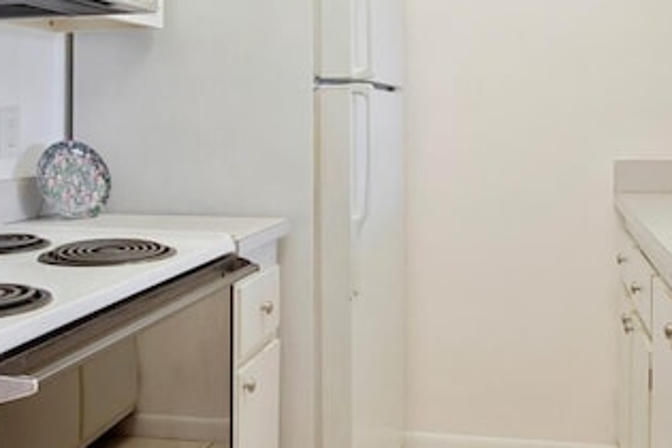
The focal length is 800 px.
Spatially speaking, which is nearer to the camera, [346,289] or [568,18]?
[346,289]

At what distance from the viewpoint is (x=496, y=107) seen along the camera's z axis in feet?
8.94

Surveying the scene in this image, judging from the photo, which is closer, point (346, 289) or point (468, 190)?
point (346, 289)

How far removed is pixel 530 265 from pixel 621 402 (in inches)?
20.6

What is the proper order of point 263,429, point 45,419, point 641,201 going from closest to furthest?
1. point 45,419
2. point 263,429
3. point 641,201

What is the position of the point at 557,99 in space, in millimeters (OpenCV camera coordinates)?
(753, -425, 2676)

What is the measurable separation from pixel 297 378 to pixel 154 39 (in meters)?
0.95

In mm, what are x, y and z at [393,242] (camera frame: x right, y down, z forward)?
(184, 53, 2561)

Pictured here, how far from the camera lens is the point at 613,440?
2777 mm

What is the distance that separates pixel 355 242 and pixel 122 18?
796 mm

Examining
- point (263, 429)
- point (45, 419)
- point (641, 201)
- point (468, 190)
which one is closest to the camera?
point (45, 419)

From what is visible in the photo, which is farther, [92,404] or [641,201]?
[641,201]

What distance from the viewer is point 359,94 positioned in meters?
2.07

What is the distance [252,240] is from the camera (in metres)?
1.83

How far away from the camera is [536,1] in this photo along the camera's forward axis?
105 inches

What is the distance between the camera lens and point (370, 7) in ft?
7.06

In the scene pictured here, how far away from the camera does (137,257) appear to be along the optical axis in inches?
59.2

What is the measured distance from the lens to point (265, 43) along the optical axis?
1996mm

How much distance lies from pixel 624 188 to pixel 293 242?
47.0 inches

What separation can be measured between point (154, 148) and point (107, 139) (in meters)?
0.13

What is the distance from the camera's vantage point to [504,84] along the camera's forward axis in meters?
2.71

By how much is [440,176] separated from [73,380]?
1.83 meters

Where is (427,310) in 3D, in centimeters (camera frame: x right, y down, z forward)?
(32, 30, 286)
